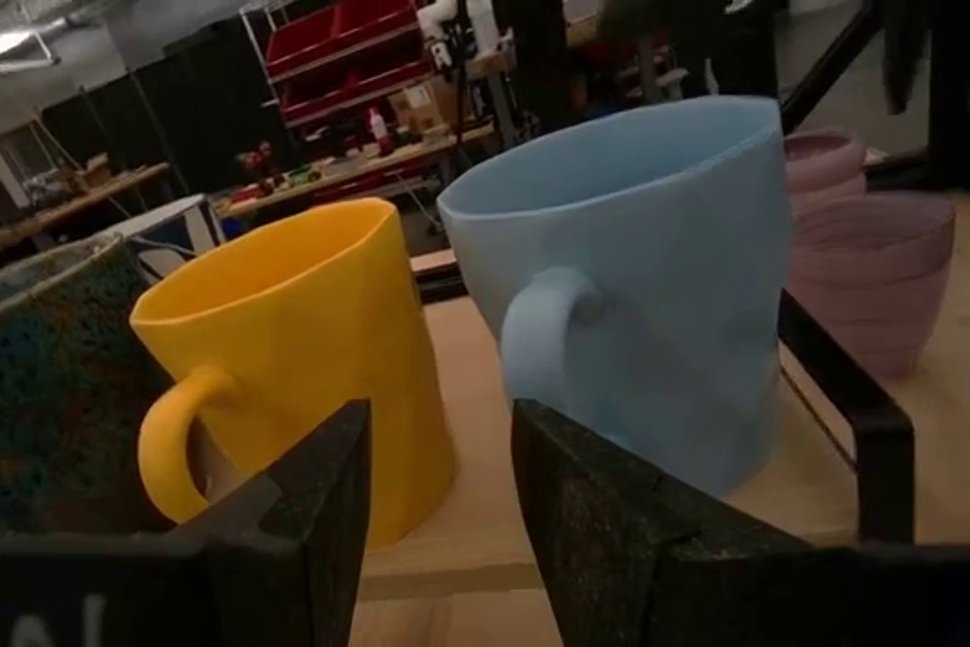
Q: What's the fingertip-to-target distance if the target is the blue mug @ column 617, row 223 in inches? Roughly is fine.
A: around 2 inches
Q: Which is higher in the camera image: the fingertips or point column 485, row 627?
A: the fingertips
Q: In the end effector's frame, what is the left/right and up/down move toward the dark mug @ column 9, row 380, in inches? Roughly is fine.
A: left: 5 inches / down: 1 inch
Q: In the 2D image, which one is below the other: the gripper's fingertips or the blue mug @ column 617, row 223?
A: the gripper's fingertips
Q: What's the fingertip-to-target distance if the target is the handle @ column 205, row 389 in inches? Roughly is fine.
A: around 3 inches
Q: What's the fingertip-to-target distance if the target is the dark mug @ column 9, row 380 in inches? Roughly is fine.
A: around 6 inches
